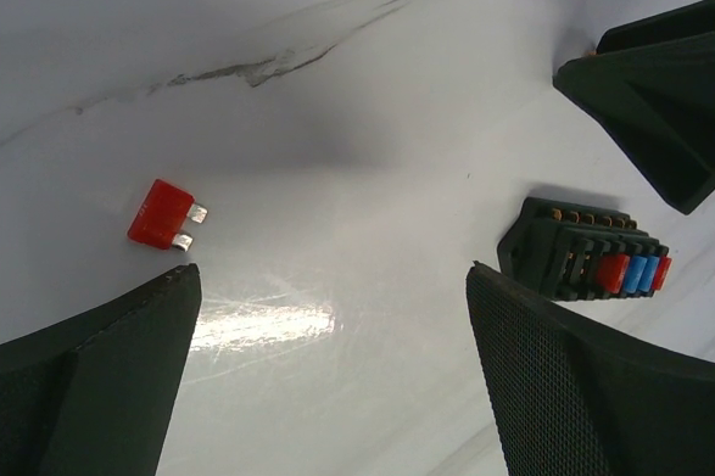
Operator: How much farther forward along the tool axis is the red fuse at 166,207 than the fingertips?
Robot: 9 mm forward.
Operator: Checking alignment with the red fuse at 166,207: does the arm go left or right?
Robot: Easy: left.
